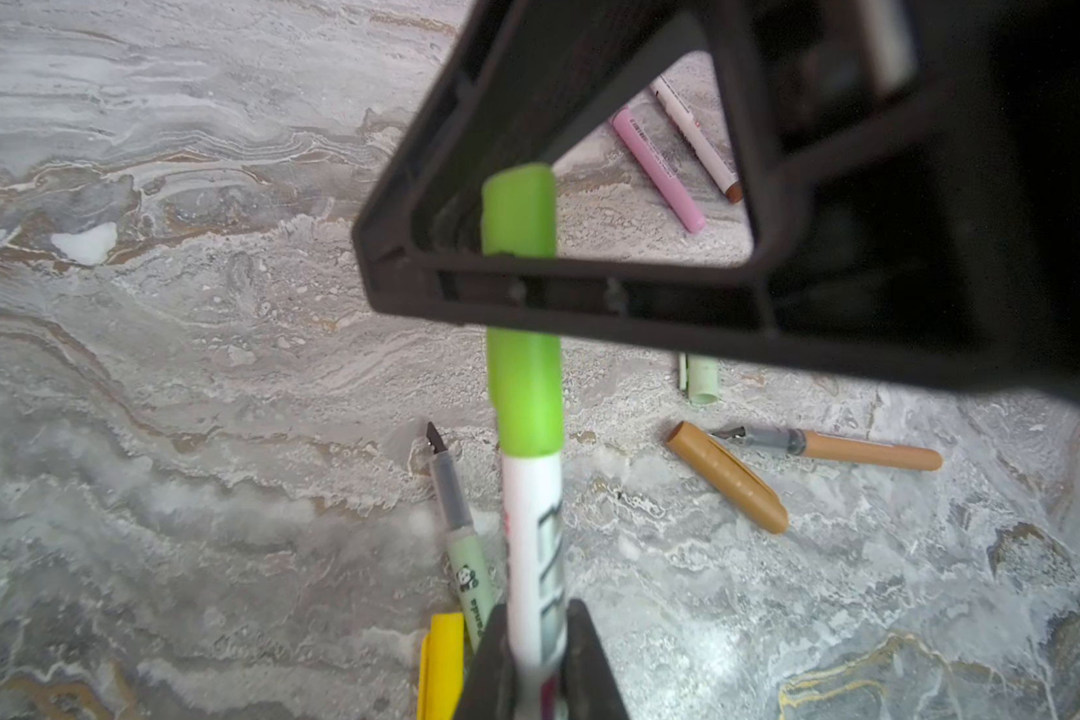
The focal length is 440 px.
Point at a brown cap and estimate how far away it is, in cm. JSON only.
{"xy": [690, 442], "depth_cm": 19.0}
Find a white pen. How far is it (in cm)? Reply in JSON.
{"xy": [681, 115], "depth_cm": 27.2}
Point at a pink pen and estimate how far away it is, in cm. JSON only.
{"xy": [690, 219], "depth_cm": 24.6}
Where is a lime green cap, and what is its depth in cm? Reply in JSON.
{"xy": [520, 191], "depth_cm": 6.6}
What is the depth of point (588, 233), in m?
0.233
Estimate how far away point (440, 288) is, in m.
0.067
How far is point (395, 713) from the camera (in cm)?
14.4
